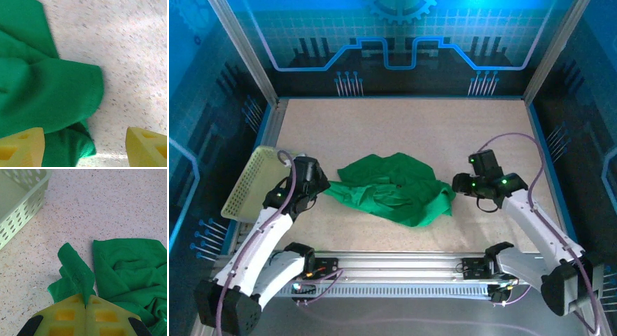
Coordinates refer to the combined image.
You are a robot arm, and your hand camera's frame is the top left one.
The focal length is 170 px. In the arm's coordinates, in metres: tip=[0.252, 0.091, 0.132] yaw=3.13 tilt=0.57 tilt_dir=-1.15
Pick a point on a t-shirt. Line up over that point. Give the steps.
T-shirt: pixel (6, 75)
Spot straight below the gripper: (110, 105)
Offset right in the image ≈ -0.126 m
Offset up in the image ≈ 0.039 m
Image right, in the arm's axes = (cos(yaw), sin(yaw)) = (cos(3.13), sin(3.13)) = (-1.000, 0.012)
Image up, in the arm's axes = (-sin(yaw), cos(yaw)) = (-0.012, -1.000)
Move = offset right × image right + offset up × image up = -0.126 × (-1.000, 0.012) + 0.039 × (-0.012, -1.000) = (0.126, -0.041) m
Goal = tip + move = (0.252, 0.091) + (0.126, -0.041) = (0.378, 0.050) m
Length of the move = √(0.126² + (-0.041)²) = 0.133 m
Lined up to begin with (within 0.02 m)? 0.133 ≥ 0.02, so no
